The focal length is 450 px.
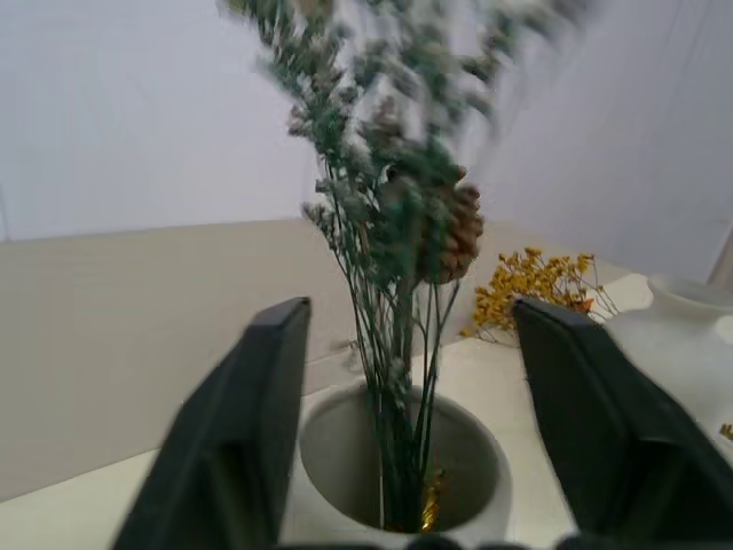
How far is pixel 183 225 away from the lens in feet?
2.082

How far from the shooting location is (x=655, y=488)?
70mm

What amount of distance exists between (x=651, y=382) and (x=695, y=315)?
0.767ft

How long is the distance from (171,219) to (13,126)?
198mm

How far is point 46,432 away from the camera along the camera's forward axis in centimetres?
28.1

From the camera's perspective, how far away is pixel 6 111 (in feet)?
1.538

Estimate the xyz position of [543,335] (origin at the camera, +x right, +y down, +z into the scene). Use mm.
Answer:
(34, 12, 87)

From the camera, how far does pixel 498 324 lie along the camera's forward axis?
0.495 metres

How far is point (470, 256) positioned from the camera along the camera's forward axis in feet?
0.460

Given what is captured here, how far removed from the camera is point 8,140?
479mm

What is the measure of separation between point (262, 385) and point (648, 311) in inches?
10.85

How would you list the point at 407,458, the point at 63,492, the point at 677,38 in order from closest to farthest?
the point at 407,458, the point at 63,492, the point at 677,38

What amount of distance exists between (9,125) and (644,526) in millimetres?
619

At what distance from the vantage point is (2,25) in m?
0.442

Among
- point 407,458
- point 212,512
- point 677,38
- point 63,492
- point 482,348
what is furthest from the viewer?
point 677,38

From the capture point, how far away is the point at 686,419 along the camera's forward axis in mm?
69

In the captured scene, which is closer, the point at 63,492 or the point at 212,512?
the point at 212,512

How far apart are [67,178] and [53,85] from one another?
0.335 ft

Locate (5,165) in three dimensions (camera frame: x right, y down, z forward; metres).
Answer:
(-0.396, -0.120, 0.486)

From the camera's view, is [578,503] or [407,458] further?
[407,458]

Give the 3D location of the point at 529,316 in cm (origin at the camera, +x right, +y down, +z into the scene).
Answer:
(3.4, 0.9, 9.4)

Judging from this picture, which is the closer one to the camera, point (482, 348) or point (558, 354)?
point (558, 354)

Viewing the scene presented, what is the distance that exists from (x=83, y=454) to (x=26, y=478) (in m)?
0.028
